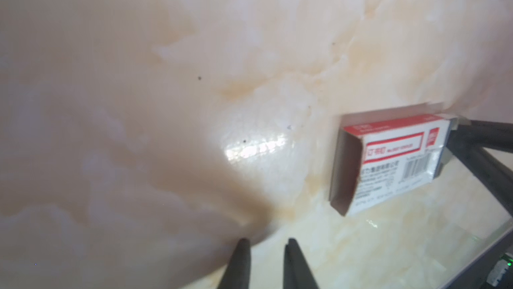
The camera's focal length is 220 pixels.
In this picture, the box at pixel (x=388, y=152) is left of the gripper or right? right
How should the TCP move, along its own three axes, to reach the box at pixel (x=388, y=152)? 60 mm right, 28 mm up, 28 mm forward
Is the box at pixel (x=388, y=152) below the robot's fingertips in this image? no
